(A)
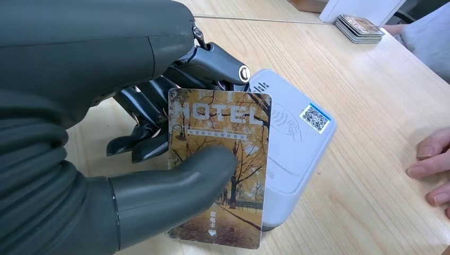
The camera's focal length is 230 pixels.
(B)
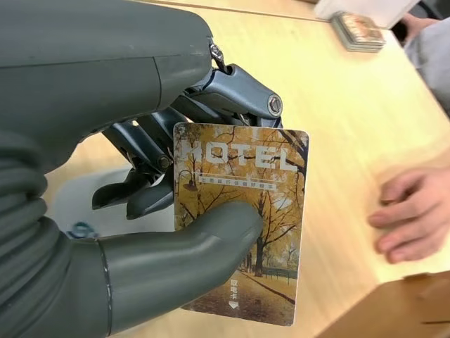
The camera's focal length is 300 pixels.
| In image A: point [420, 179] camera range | 22.5 cm. |
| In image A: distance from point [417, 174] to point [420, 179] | 1.1 cm. |
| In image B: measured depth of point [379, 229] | 28.6 cm. |
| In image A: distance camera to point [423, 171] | 21.9 cm. |
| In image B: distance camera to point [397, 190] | 29.9 cm. |
